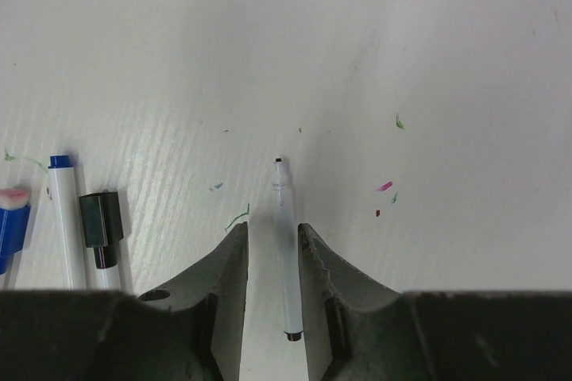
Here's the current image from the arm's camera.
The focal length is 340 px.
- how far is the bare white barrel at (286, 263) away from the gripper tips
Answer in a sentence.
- I'd put it at 2.2 centimeters.
